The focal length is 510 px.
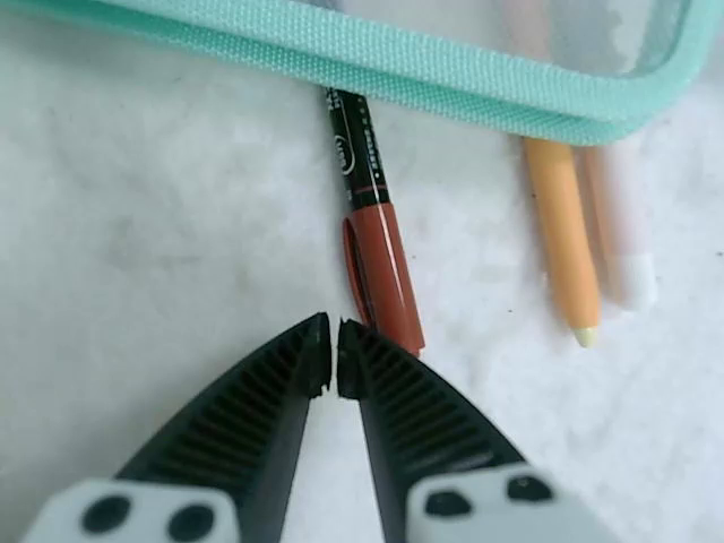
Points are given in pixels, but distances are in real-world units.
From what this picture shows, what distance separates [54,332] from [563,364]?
0.170m

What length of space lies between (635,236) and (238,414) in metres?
0.149

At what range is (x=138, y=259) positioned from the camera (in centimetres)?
15.9

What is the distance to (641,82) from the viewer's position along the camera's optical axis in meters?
0.136

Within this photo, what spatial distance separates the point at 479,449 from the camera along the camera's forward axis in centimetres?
9.2

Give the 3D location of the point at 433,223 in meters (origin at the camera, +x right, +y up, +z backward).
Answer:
(0.021, 0.017, -0.180)

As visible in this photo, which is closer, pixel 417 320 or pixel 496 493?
pixel 496 493

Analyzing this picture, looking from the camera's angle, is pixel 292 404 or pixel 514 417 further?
pixel 514 417

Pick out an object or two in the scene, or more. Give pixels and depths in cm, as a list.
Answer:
- pale pen [626,242]: 18.2 cm
- red-capped pen [373,242]: 16.2 cm
- orange pencil [559,238]: 17.8 cm

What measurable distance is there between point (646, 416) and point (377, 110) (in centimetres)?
15.0

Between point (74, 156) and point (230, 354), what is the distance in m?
0.076

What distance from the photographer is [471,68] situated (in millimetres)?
128

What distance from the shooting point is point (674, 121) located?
0.196 metres

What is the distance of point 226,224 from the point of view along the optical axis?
0.536ft

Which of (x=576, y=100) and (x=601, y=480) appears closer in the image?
(x=576, y=100)

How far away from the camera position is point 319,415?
0.548 feet

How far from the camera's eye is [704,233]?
0.197 meters

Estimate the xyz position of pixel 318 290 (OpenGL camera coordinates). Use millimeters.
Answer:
(-18, -6, -168)
